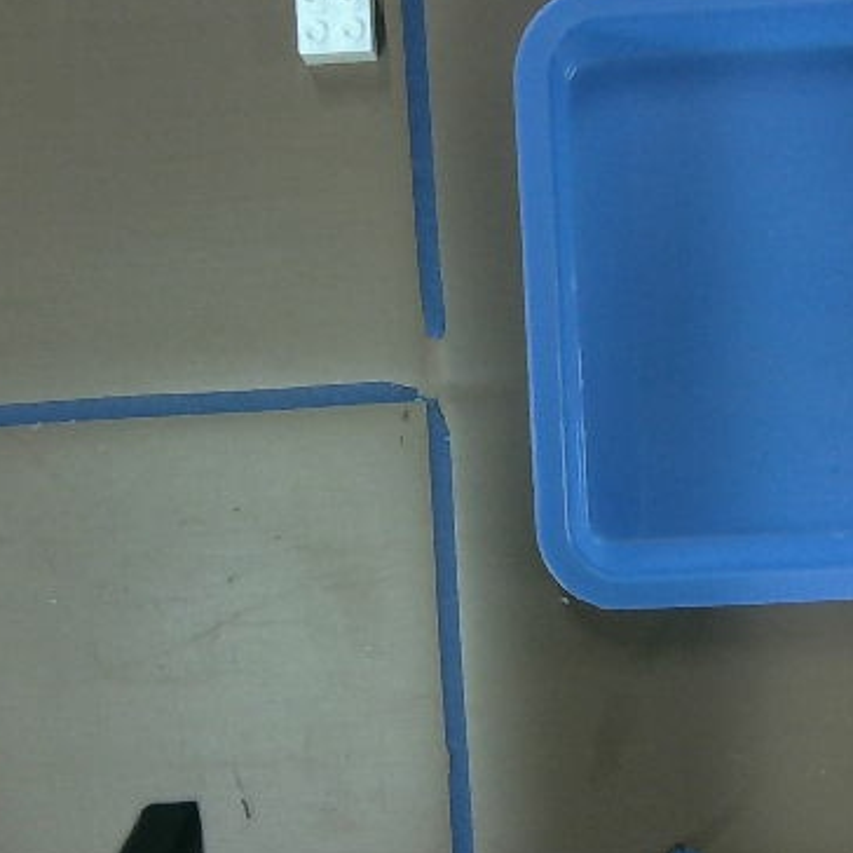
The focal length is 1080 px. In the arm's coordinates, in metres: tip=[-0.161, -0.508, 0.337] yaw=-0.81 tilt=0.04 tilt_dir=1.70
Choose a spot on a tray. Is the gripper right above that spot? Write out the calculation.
Tray: pixel (544, 322)
Going straight down, the gripper lands at: (505, 480)
Error right in the image ≈ 0.017 m
Error up in the image ≈ 0.073 m
Image right, in the arm's axes = (cos(yaw), sin(yaw)) = (cos(-0.81), sin(-0.81)) = (0.689, -0.724)
Image up, in the arm's axes = (-sin(yaw), cos(yaw)) = (0.724, 0.689)
Move = error right · image right + error up · image up = 0.017 · (0.689, -0.724) + 0.073 · (0.724, 0.689) = (0.065, 0.038) m
Target = tip + move = (-0.161, -0.508) + (0.065, 0.038) = (-0.096, -0.470) m
Distance to move = √(0.065² + 0.038²) = 0.075 m
Lined up (within 0.02 m)? 0.075 ≥ 0.02, so no
